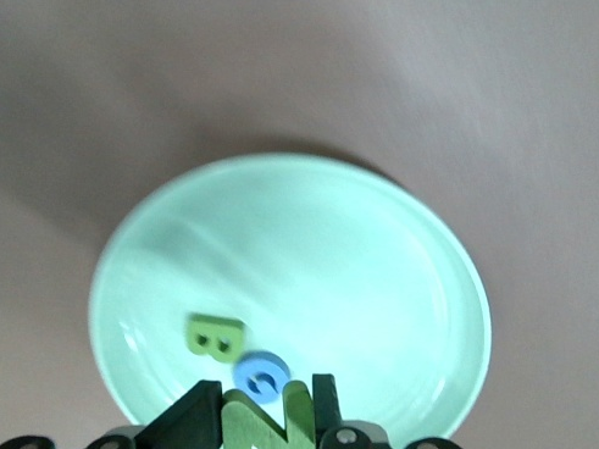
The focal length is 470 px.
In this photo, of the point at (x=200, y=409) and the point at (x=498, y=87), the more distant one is the point at (x=498, y=87).
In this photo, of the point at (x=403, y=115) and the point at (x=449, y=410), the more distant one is the point at (x=449, y=410).
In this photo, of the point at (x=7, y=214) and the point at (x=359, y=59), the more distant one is the point at (x=7, y=214).
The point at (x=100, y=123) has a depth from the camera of 8.8in.
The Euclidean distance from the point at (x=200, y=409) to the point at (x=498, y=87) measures 7.0in.
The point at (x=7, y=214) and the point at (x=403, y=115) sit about 8.1in from each other.
